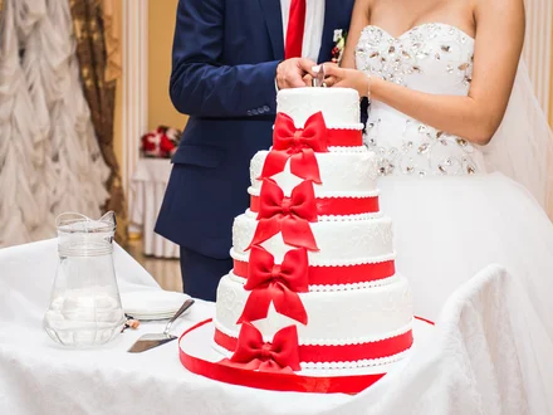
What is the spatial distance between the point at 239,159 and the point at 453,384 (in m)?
1.48

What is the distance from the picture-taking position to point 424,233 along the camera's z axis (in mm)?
2273

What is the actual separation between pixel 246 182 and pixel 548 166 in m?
1.02

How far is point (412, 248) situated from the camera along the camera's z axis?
88.5 inches

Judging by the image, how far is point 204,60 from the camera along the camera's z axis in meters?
2.52

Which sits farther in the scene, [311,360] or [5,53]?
[5,53]

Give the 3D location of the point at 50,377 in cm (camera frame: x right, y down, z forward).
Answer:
(-40, 31, 153)

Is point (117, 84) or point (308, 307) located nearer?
point (308, 307)

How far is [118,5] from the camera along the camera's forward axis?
891cm

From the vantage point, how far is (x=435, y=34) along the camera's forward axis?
242 centimetres

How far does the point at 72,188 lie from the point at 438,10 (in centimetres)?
602

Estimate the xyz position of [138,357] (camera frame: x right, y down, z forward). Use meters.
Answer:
(-0.26, 0.28, 1.60)

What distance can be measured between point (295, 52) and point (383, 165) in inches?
16.1

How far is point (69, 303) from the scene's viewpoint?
163 centimetres

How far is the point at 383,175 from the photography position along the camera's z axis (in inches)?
95.9

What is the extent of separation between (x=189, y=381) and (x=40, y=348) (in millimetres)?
365

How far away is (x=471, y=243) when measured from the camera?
2257 mm

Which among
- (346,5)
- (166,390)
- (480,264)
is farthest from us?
(346,5)

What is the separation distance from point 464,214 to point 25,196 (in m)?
5.70

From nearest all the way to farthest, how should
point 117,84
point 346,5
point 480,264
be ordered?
point 480,264
point 346,5
point 117,84

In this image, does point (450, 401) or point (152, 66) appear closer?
point (450, 401)

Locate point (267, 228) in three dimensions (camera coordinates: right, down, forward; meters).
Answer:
(-0.02, 0.04, 1.56)

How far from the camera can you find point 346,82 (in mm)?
2132
